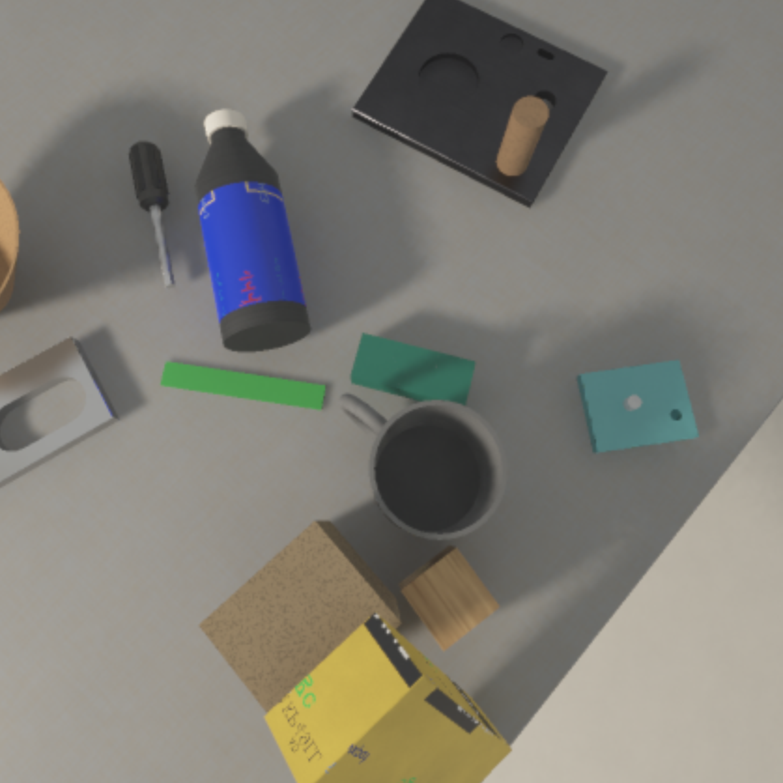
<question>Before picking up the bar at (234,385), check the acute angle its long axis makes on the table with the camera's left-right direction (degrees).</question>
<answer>9°</answer>
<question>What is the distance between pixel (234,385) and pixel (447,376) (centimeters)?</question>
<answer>15.3 cm</answer>
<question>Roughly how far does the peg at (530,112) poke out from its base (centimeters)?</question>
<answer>6.3 cm</answer>
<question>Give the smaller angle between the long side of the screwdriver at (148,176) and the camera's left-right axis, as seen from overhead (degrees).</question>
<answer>76°</answer>
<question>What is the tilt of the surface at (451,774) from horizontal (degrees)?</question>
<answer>55°</answer>
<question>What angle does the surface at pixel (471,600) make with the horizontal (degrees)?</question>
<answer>0°</answer>
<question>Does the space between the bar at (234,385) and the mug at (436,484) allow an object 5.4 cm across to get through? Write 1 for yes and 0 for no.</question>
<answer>0</answer>
